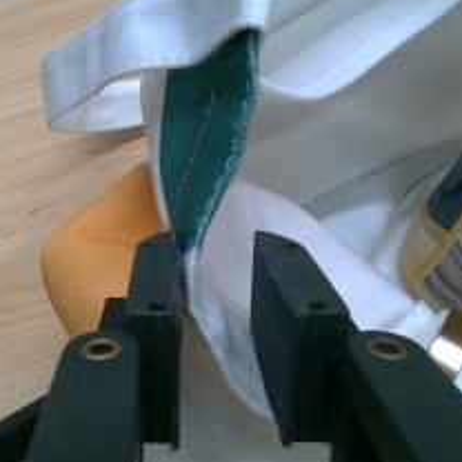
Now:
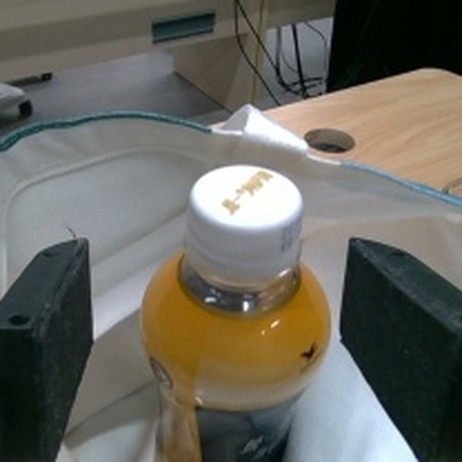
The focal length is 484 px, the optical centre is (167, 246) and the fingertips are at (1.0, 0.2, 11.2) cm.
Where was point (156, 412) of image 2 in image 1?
[401, 193]
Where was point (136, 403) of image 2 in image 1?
[372, 186]
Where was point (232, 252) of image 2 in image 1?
out of view
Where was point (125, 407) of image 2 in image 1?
[357, 191]
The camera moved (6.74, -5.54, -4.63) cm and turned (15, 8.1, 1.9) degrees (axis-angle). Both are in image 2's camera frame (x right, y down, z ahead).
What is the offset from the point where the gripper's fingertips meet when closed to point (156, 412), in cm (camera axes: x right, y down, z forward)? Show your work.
Match in image 1: (401, 193)
Lens distortion: small
With the camera's turn undone = (401, 193) rotated by (-15, -8.1, -1.9) degrees = (322, 314)
Shift in x = 322 - 156 = 166 px
Pixels from centre = 322 - 167 = 155 px
Depth = (focal length · move right - pixels from centre · move ahead) / shift = (484 · 6.74 - 155 · (-4.63)) / 166 = (3262.16 - (-717.65)) / 166 = 3979.81 / 166 = 24.0 cm
Right of the camera = (x - centre x) · depth / focal length = (156 - 167) · 24.0 / 484 = -0.5 cm
Down from the camera = (y - centre y) · depth / focal length = (412 - 246) · 24.0 / 484 = 8.2 cm
From the fingertips = (right, down, depth) - fingertips = (-0.5, 8.2, 24.0) - (1.0, 0.2, 11.2) = (-1.5, 8.0, 12.8) cm
Would the fingertips close on that exact spot? no
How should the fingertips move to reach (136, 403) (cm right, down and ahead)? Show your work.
Match in image 1: (372, 186)
Lens distortion: small
With the camera's turn undone = (372, 186) rotated by (-15, -8.1, -1.9) degrees = (295, 308)
Shift in x = 295 - 136 = 159 px
Pixels from centre = 295 - 167 = 128 px
Depth = (focal length · move right - pixels from centre · move ahead) / shift = (484 · 6.74 - 128 · (-4.63)) / 159 = (3262.16 - (-592.64)) / 159 = 3854.8 / 159 = 24.2 cm
Right of the camera = (x - centre x) · depth / focal length = (136 - 167) · 24.2 / 484 = -1.5 cm
Down from the camera = (y - centre y) · depth / focal length = (403 - 246) · 24.2 / 484 = 7.9 cm
From the fingertips = (right, down, depth) - fingertips = (-1.5, 7.9, 24.2) - (1.0, 0.2, 11.2) = (-2.5, 7.7, 13.0) cm
Would the fingertips close on that exact spot? no
